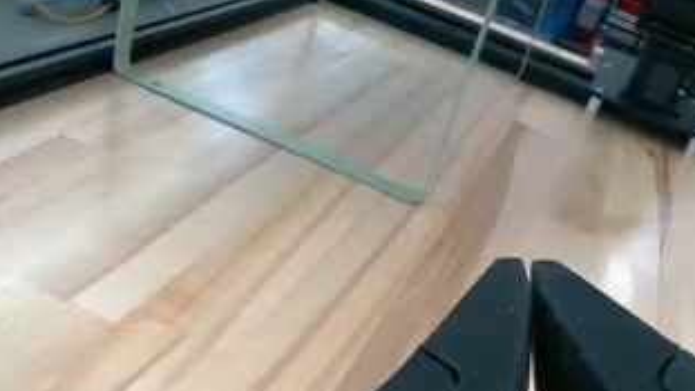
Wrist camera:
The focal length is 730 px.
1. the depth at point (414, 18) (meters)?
The camera sees point (414, 18) at a depth of 0.764 m.
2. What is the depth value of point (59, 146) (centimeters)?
The distance from the camera to point (59, 146) is 41.9 cm.
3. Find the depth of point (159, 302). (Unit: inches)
From where the picture was taken, point (159, 302) is about 13.1 in away.
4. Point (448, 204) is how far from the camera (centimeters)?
The range from the camera to point (448, 204) is 46.9 cm.
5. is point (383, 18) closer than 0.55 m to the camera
no
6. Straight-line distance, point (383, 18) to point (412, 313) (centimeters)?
The segment joining point (383, 18) and point (412, 313) has a length of 48.0 cm.
